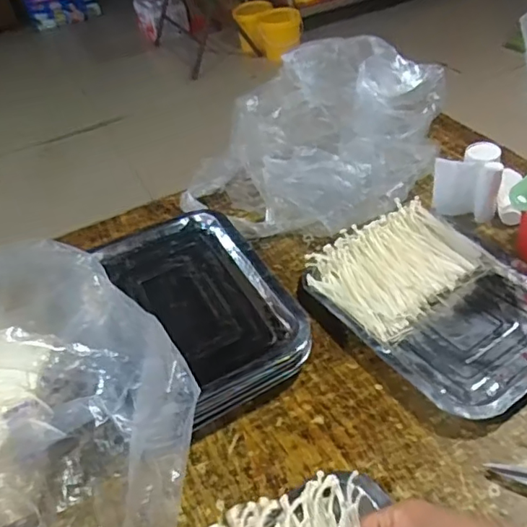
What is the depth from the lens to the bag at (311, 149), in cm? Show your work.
Edges: (197, 170), (431, 170)
True span across the view ≈ 30.4 cm
Span in pixels = 431 - 197 = 234 px
Focal length ≈ 550 px
Distance from the camera = focal length × true span / span in pixels = 550 × 30.4 / 234 = 71.5 cm
